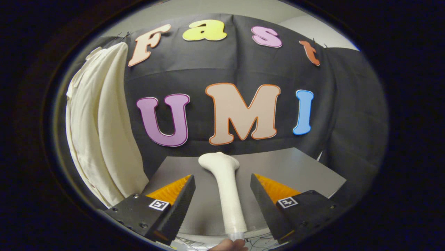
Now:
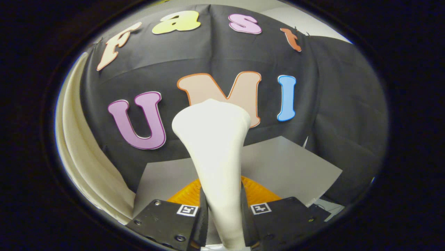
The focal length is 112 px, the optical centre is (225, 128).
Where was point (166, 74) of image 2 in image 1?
[195, 80]
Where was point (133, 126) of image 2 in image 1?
[159, 122]
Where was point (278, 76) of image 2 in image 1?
[297, 91]
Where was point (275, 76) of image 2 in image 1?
[293, 90]
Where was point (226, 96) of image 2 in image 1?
[247, 106]
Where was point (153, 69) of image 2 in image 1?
[184, 74]
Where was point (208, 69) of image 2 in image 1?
[233, 80]
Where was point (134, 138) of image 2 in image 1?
[157, 134]
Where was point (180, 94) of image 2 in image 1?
[207, 100]
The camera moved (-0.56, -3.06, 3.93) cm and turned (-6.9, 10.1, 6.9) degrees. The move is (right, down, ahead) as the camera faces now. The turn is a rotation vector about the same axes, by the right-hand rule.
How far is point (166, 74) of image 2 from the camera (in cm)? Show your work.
In image 1: (195, 80)
Lens distortion: too large to triangulate
Depth by eye: about 32.9 cm
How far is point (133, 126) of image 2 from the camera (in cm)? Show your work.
In image 1: (159, 122)
Lens distortion: too large to triangulate
Depth by eye: about 36.7 cm
